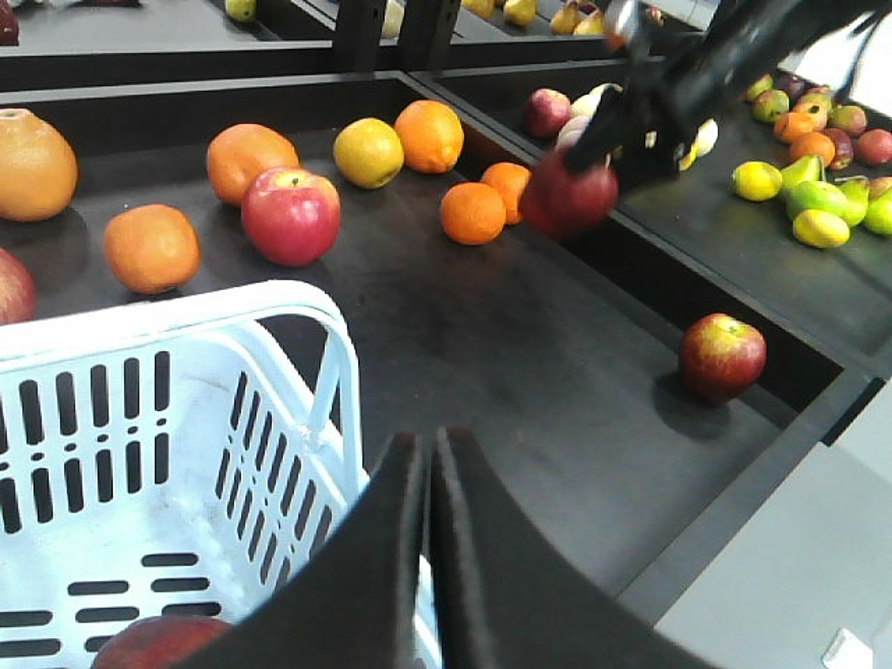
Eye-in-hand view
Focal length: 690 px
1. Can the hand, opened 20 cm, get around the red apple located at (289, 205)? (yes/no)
yes
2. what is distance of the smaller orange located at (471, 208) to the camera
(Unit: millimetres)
approximately 761 mm
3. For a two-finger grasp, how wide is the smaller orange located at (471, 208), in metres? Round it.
approximately 0.07 m
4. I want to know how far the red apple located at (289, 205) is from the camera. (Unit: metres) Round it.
approximately 0.63 m
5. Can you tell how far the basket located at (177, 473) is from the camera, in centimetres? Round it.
approximately 44 cm
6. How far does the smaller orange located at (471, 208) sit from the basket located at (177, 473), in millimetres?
approximately 435 mm
